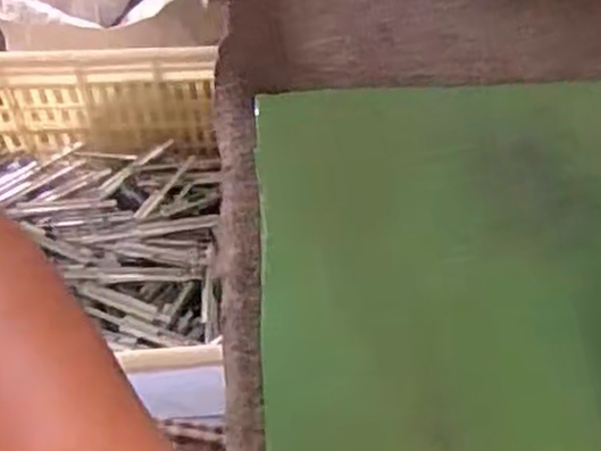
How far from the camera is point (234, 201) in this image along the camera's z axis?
0.389 m

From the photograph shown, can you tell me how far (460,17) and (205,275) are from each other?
1.603 feet

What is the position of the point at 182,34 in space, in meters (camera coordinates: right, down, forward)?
(-0.138, -0.226, 0.912)

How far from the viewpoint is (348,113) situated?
0.410 m

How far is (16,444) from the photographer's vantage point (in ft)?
0.853

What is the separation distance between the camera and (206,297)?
2.813ft

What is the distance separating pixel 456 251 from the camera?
1.231 feet

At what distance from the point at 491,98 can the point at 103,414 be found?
261 millimetres

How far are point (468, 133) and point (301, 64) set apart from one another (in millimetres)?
104

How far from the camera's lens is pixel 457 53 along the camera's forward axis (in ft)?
1.459

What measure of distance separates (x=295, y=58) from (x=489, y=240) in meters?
0.154

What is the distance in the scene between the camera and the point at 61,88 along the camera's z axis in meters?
0.881

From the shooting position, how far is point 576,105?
1.379 ft

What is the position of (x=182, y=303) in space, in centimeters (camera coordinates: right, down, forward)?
(-12.2, 7.8, 86.5)

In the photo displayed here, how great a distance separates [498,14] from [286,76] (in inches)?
5.62

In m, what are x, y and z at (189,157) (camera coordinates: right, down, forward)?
(-0.130, -0.084, 0.943)

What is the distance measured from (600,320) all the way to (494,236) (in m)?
0.062

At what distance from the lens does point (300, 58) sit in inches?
17.40
